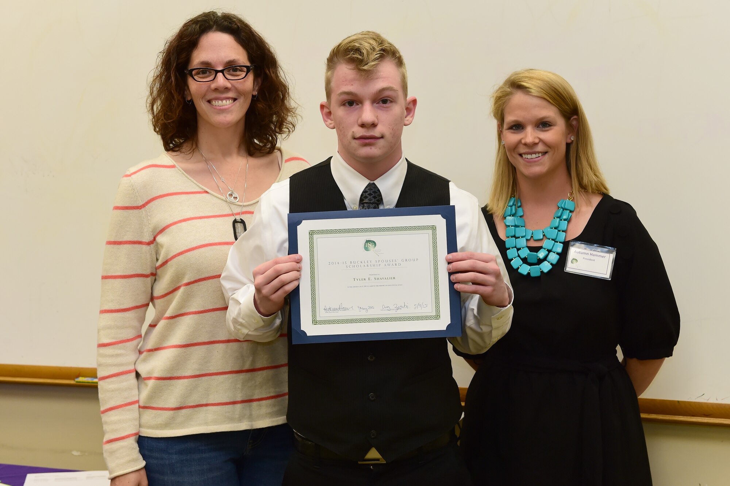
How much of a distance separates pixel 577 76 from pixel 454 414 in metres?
1.36

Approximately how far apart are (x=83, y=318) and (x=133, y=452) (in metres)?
1.36

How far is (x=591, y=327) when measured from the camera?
1.67 metres

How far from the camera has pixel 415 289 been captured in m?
1.28

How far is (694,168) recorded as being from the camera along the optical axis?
1.99 m

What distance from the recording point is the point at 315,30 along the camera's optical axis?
229cm

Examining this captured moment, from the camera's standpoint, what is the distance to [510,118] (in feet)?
5.84

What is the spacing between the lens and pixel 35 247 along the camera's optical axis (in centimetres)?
261

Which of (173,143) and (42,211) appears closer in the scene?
(173,143)

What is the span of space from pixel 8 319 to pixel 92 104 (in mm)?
1108

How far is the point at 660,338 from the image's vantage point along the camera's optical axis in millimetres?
1709

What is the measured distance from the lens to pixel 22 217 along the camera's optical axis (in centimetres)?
261

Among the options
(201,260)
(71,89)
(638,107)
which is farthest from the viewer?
(71,89)

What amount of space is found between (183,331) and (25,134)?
1697 mm

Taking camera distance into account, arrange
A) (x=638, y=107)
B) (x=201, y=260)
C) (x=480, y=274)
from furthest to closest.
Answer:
(x=638, y=107), (x=201, y=260), (x=480, y=274)

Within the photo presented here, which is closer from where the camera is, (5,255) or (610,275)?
(610,275)

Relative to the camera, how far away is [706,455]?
80.7 inches

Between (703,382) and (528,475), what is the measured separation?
0.86 meters

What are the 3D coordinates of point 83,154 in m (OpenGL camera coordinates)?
(-1.28, 0.40, -2.54)

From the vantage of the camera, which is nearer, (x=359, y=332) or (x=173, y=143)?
(x=359, y=332)

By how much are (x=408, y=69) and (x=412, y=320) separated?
1272 millimetres

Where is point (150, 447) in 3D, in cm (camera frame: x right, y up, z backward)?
(-57, -55, -149)

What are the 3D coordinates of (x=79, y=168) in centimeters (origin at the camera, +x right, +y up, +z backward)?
(-131, 34, -255)
